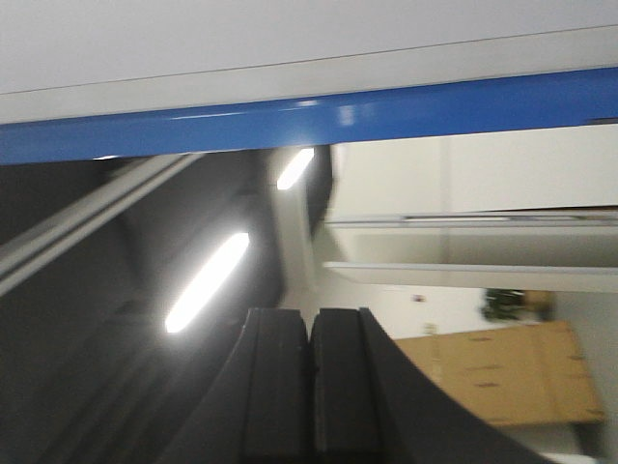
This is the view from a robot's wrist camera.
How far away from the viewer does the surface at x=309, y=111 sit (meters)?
Roughly 0.462 m.
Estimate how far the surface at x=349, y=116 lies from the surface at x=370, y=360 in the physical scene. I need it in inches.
approx 14.8 in
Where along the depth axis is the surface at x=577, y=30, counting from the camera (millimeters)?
Close to 391 mm.
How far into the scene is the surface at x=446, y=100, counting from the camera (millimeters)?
It's 415 mm away.
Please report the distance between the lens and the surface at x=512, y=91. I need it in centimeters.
42.8 cm, roughly.
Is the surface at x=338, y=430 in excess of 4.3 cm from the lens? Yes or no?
Yes
